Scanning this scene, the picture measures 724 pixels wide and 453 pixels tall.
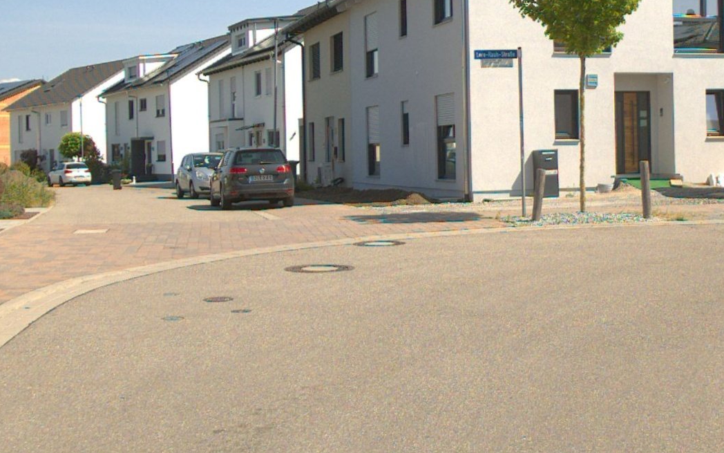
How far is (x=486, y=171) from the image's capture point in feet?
87.9

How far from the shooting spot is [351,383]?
7.30m

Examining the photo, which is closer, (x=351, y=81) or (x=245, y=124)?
(x=351, y=81)

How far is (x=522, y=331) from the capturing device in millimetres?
9002

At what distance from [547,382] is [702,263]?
22.3 ft

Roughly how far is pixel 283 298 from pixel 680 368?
15.0ft

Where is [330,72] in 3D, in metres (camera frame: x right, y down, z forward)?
(-1.15, -5.35, 40.62)

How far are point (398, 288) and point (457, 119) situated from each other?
16.4 m

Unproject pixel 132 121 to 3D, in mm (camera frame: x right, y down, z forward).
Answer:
(-15708, -6920, 78060)

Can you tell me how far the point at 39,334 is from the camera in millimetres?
9387

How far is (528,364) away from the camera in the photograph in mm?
7697

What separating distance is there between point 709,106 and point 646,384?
2330 centimetres

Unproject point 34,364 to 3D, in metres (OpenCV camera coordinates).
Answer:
(-2.25, 0.90, 8.04)

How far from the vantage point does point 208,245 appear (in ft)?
54.1

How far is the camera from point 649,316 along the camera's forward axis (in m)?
9.64

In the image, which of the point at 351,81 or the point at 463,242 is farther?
the point at 351,81

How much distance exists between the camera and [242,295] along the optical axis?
11330mm

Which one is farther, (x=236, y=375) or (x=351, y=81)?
(x=351, y=81)

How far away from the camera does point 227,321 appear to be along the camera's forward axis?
9809mm

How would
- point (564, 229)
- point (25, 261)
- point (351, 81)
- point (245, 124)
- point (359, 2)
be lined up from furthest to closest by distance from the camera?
1. point (245, 124)
2. point (351, 81)
3. point (359, 2)
4. point (564, 229)
5. point (25, 261)

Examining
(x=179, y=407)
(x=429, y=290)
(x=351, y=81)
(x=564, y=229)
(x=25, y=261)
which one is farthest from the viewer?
(x=351, y=81)

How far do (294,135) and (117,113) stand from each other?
32751 millimetres

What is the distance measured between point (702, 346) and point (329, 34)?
3323 centimetres
